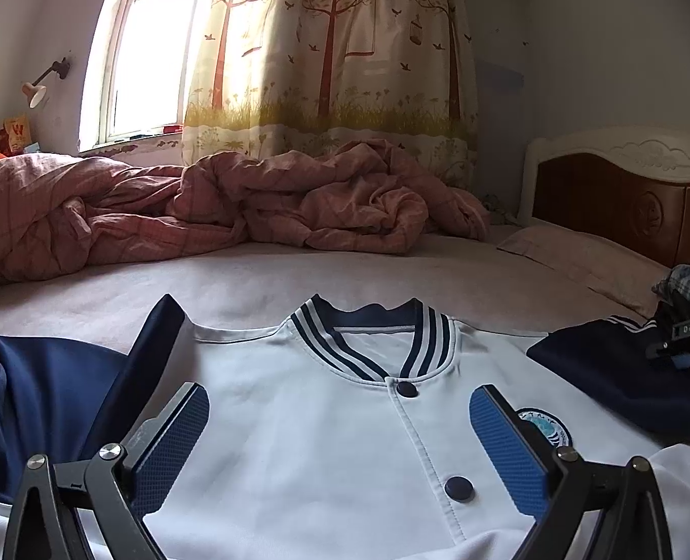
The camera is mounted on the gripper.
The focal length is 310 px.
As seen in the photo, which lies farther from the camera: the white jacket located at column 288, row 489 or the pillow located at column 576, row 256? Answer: It would be the pillow.
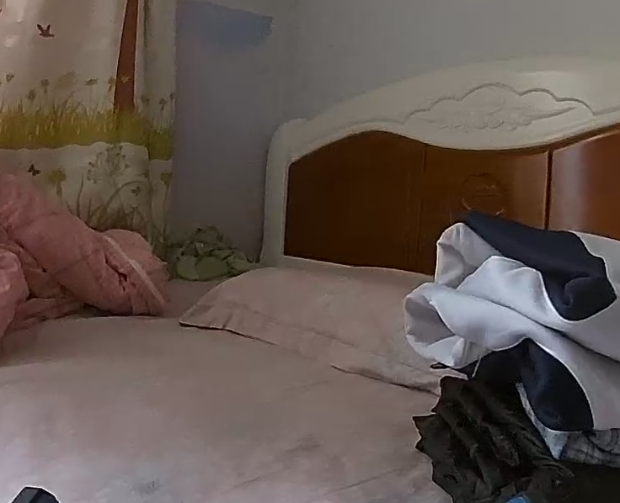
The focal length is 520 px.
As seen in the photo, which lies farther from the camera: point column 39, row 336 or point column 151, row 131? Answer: It would be point column 151, row 131.
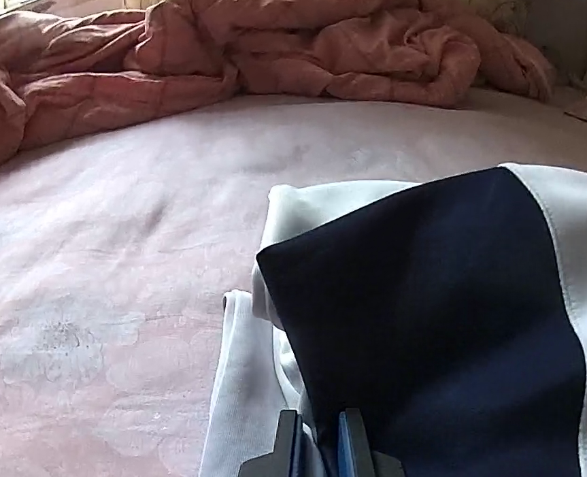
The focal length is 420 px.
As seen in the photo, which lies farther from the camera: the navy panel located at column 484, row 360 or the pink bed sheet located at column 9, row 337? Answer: It would be the pink bed sheet.
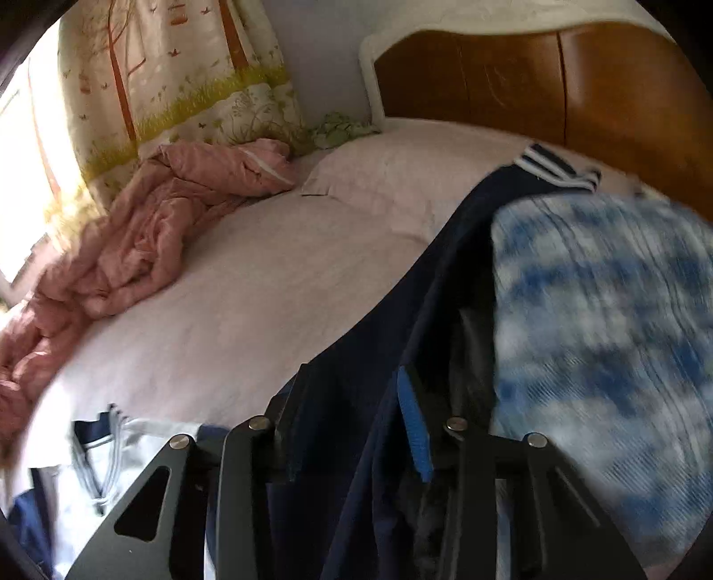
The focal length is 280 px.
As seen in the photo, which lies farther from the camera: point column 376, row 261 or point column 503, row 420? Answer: It would be point column 376, row 261.
